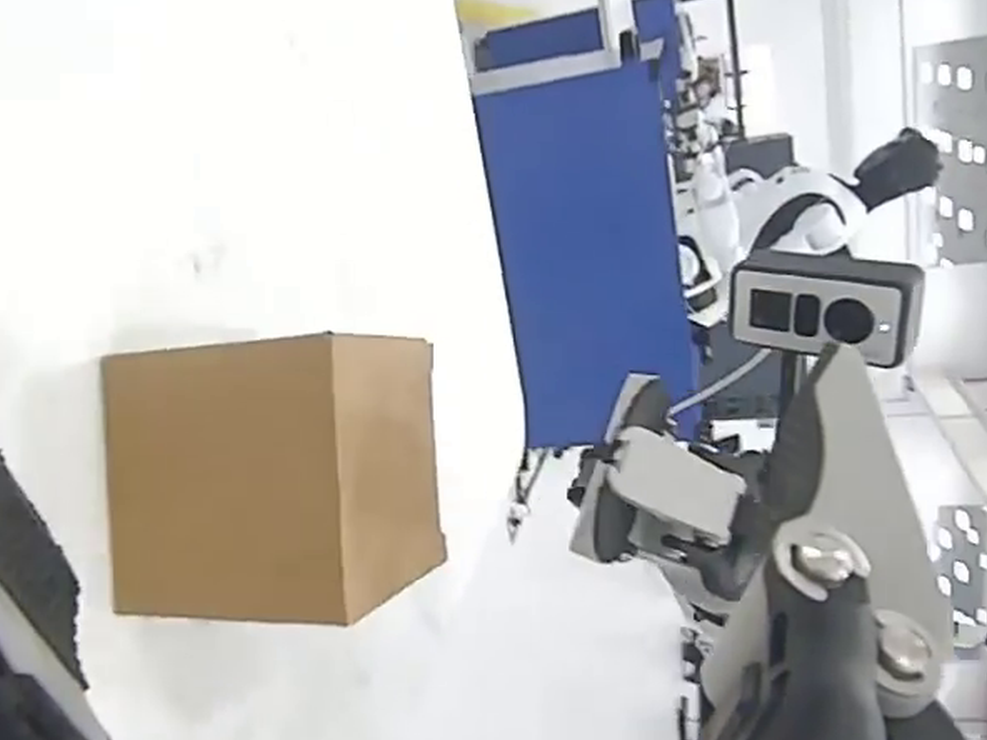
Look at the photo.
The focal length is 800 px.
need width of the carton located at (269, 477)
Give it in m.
0.102 metres.
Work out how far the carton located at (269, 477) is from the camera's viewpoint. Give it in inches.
8.9 inches.
